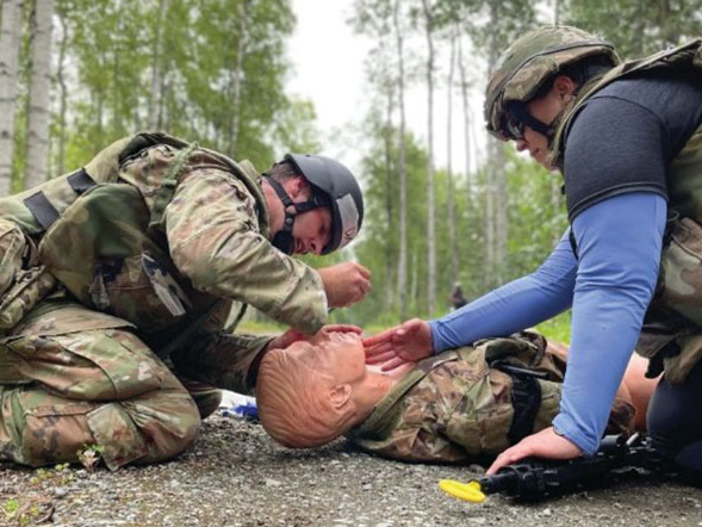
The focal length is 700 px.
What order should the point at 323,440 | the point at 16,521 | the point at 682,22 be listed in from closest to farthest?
the point at 16,521, the point at 323,440, the point at 682,22

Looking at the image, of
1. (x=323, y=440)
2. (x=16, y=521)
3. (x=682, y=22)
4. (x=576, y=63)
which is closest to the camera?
(x=16, y=521)

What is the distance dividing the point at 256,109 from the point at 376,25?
7572 mm

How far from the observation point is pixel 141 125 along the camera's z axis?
26.4 m

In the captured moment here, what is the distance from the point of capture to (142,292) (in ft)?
9.74

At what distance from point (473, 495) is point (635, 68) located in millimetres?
1484

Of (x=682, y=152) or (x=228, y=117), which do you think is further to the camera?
(x=228, y=117)

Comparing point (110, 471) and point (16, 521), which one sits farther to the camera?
point (110, 471)

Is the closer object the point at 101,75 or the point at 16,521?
the point at 16,521

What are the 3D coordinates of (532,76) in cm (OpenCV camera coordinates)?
(65, -67, 251)

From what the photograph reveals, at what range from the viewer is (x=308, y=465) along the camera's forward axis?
113 inches

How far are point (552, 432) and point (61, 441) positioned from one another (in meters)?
1.77

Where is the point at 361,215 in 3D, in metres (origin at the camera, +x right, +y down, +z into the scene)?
(0.05, -0.24, 3.43)

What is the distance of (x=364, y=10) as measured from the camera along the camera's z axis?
28.4 m

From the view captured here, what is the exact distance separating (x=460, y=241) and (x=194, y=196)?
138 ft

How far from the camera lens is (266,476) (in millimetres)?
2678

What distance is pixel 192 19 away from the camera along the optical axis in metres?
22.9

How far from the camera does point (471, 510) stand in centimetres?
230

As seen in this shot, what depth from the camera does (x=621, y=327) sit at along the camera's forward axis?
2.11 metres

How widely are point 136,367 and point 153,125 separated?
16.4 meters

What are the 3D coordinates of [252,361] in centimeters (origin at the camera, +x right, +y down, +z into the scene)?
(-47, 47, 333)

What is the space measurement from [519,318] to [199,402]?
1.66 meters

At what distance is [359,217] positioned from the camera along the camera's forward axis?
3.43 metres
